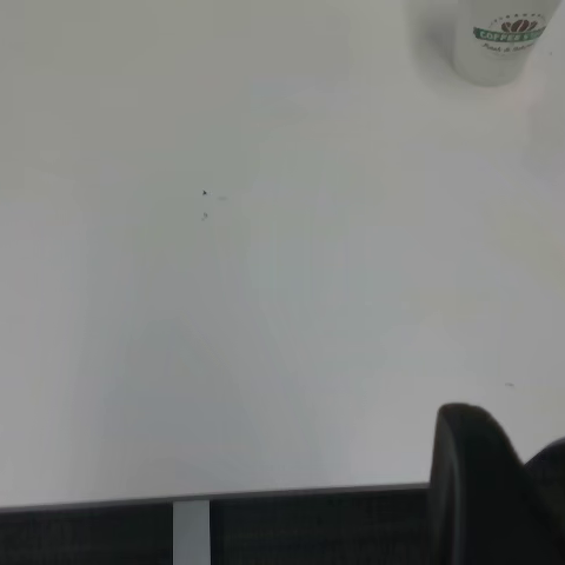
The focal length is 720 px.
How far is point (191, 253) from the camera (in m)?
0.52
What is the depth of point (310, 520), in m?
1.18
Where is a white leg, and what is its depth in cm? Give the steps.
Position in the image: (192, 536)
Endpoints: (173, 532), (210, 532)
Size in the image = 210 - 173 = 37 px
Actual size ≈ 5.8 cm
Depth = focal length · actual size / size in the image = 720 · 5.8 / 37 = 112.9 cm
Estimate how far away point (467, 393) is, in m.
0.47
